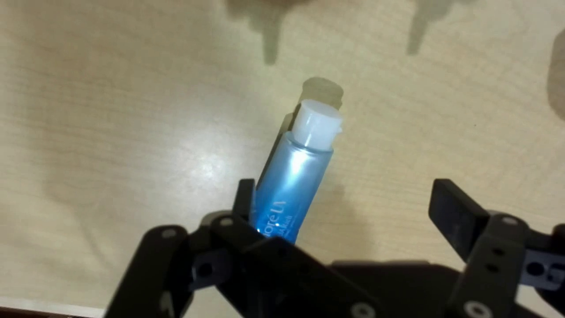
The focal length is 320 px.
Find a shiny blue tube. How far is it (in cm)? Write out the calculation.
Pixel: (295, 171)
Endpoints: (263, 177), (312, 198)
Apparent size = √((312 - 263)² + (198 - 177)²) = 53 px
Physical size ≈ 4.1 cm
Distance from the camera = focal length · physical size / apparent size = 320 · 4.1 / 53 = 24.8 cm
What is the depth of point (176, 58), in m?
0.215
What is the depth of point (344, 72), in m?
0.231
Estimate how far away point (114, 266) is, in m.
0.289
